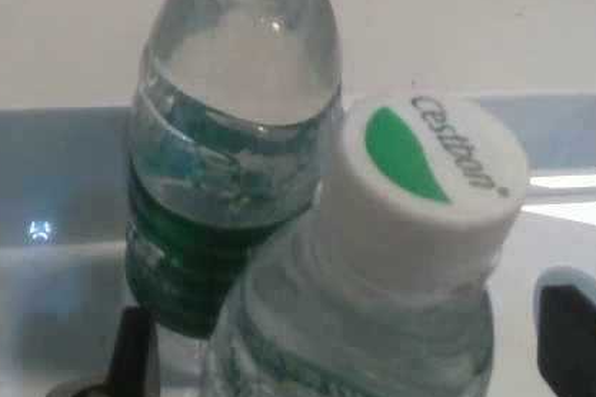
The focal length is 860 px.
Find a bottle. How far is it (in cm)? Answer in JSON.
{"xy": [352, 343], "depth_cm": 15.9}
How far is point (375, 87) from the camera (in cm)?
45.0
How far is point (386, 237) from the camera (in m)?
0.141
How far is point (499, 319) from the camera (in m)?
0.264
